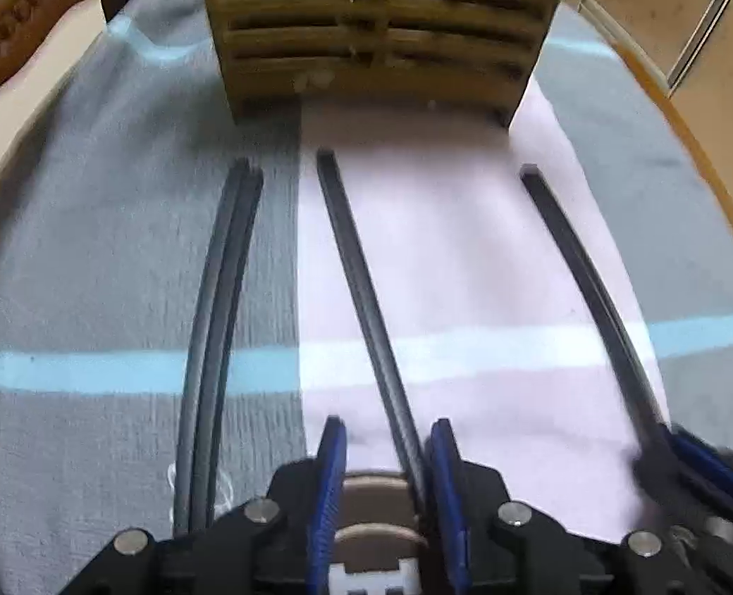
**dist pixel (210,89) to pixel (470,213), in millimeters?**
~150mm.

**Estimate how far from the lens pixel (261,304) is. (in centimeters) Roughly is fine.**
~14cm.

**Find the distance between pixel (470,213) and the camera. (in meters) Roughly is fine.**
~0.16m.

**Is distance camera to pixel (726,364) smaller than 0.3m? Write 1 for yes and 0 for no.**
1

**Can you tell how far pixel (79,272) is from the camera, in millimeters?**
~144mm.

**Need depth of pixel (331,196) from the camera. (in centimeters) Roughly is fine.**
~17cm.

